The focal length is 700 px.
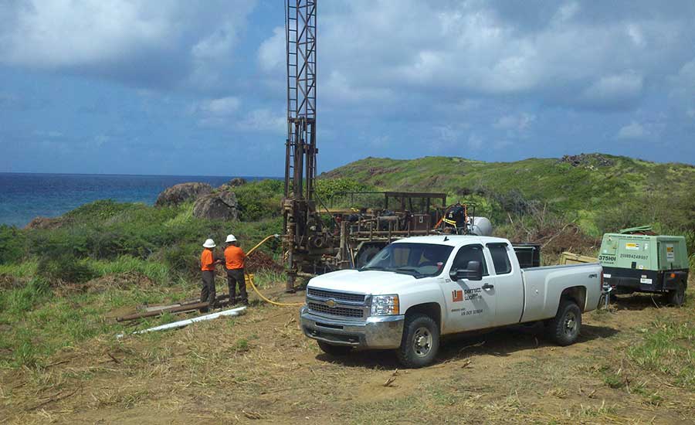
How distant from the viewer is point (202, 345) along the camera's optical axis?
11.7 meters

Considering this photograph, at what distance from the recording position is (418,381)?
9336mm

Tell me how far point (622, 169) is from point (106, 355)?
51.3 metres

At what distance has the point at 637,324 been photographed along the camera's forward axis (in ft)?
48.8

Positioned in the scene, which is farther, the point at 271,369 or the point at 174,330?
the point at 174,330

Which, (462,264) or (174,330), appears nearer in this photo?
(462,264)

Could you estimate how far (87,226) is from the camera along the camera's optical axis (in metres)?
25.5

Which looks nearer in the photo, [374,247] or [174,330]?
[174,330]

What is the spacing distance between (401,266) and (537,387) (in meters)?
3.00

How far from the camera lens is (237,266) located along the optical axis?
15.4m

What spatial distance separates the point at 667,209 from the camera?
28.9 m

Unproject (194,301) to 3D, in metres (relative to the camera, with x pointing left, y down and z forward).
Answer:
(3.51, 2.05, 16.05)

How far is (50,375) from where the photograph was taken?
973 cm

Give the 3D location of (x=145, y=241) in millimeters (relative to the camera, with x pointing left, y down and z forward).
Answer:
(7159, 1027, 24719)

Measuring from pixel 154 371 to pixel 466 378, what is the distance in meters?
4.44

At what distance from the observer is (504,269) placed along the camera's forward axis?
11.4 metres

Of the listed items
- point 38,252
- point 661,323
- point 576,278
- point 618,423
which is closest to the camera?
point 618,423

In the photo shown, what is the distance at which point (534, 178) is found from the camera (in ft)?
189

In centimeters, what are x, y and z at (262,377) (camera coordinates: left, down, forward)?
(120, 231, 977)

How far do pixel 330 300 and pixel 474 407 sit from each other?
9.87 ft

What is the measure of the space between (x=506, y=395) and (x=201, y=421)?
3691 mm

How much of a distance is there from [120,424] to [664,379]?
7219mm

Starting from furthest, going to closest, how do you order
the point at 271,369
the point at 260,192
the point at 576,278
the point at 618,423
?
1. the point at 260,192
2. the point at 576,278
3. the point at 271,369
4. the point at 618,423
